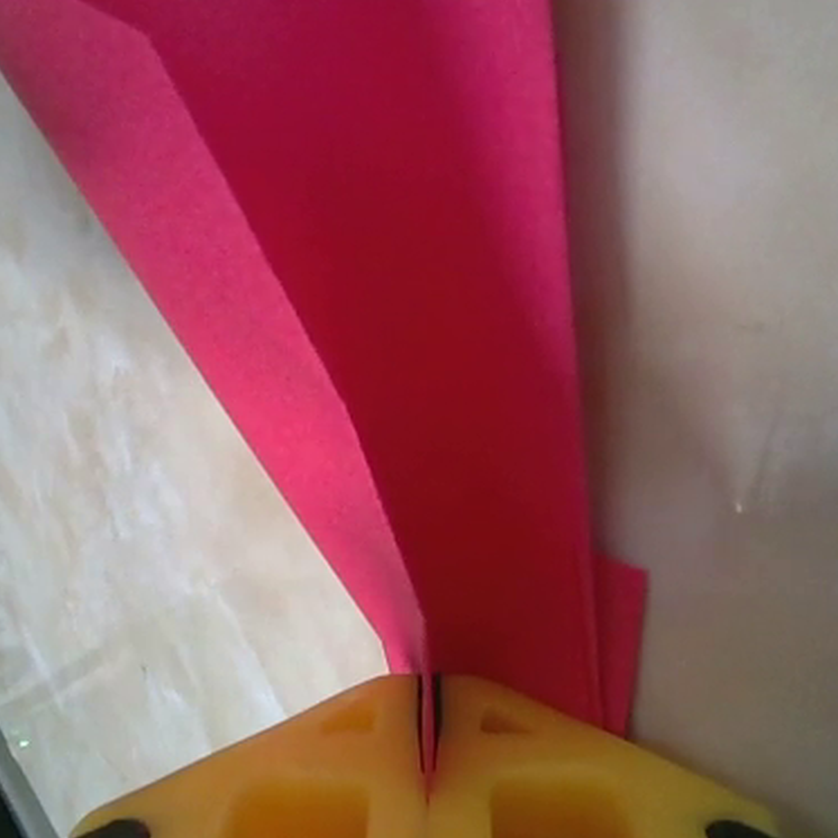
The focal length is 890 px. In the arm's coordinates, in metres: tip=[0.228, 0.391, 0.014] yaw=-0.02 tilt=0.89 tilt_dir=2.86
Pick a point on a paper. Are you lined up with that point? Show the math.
Paper: at (275, 48)
Where the gripper would land if it went straight down: (466, 706)
Error right in the picture ≈ -0.009 m
Error up in the picture ≈ 0.067 m
Picture right, in the arm's axes = (cos(yaw), sin(yaw)) = (cos(-0.02), sin(-0.02)) = (1.000, -0.020)
Picture up, in the arm's axes = (-sin(yaw), cos(yaw)) = (0.020, 1.000)
Move = error right * picture right + error up * picture up = -0.009 * (1.000, -0.020) + 0.067 * (0.020, 1.000) = (-0.008, 0.067) m
Goal = tip + move = (0.228, 0.391) + (-0.008, 0.067) = (0.220, 0.458) m
Distance to move = sqrt((-0.008)^2 + 0.067^2) = 0.067 m
Lined up (within 0.02 m)? 0.067 >= 0.02, so no
